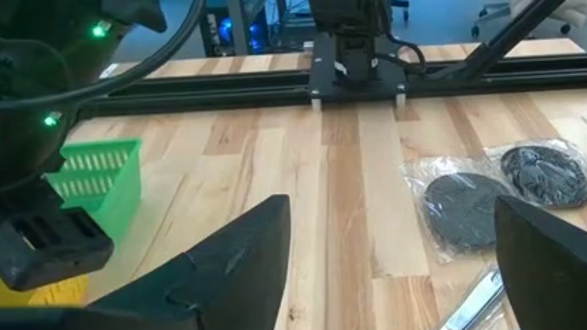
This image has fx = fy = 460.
Which lies at a shorter distance from the camera: the point at (299, 63) or the point at (302, 145)?
point at (302, 145)
Can you tell if the point at (348, 41) is more than 9 in away from the camera? Return a boolean.
True
What depth does the camera see the point at (180, 155) at, in inches?
20.8
What's the depth of the point at (280, 174) in this frame, in inches?
18.7
So how far away from us is the point at (131, 3) in this picture, in inches?
10.2
Can you tell how far the point at (343, 19) is from the camera, in inches?
20.7
